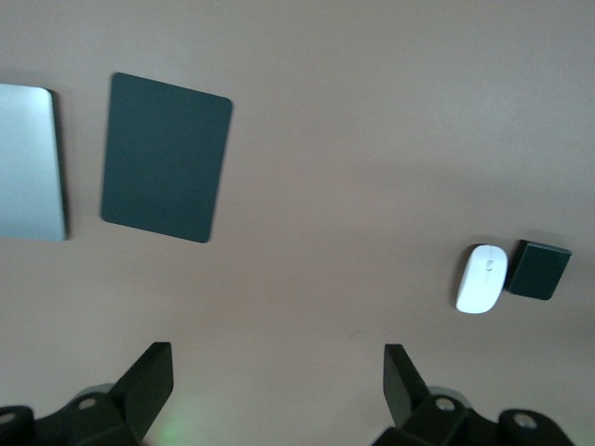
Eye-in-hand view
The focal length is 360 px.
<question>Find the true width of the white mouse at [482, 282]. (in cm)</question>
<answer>6.1 cm wide.</answer>
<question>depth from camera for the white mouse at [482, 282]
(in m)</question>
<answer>0.531 m.</answer>
